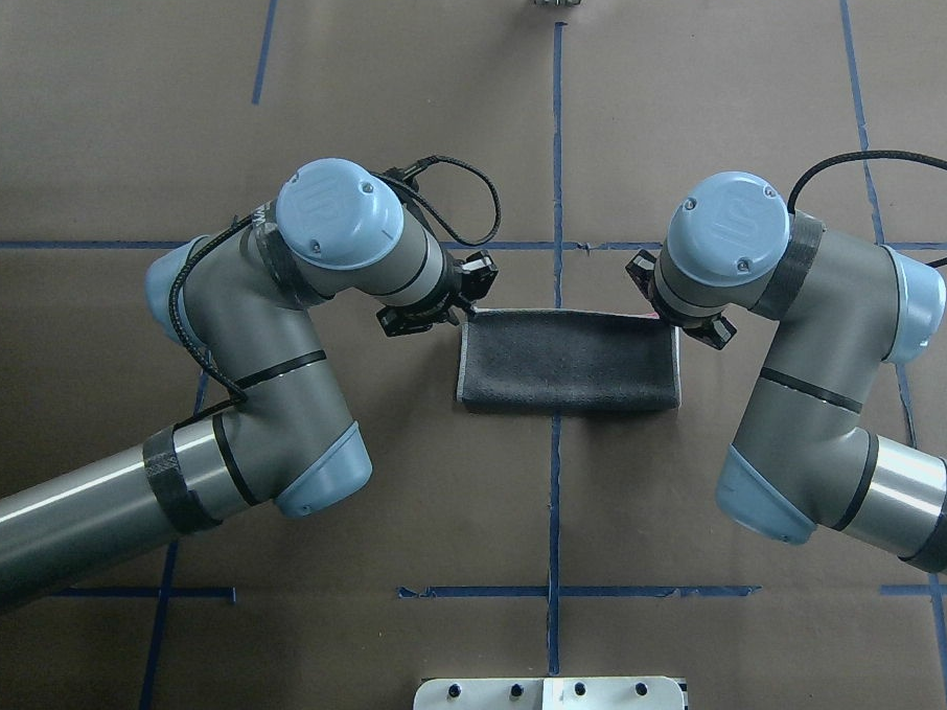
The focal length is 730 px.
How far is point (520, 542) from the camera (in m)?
0.77
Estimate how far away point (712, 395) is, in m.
0.83
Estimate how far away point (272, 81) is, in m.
0.97
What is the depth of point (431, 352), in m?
0.85
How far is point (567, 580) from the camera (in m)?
0.76
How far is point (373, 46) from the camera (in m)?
1.00
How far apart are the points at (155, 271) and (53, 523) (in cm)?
18.1
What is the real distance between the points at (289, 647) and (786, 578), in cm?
51.1
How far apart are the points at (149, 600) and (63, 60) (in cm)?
72.9
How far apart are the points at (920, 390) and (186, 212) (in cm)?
90.3
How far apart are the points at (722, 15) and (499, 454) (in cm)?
68.6
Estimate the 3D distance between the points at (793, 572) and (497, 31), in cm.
79.1
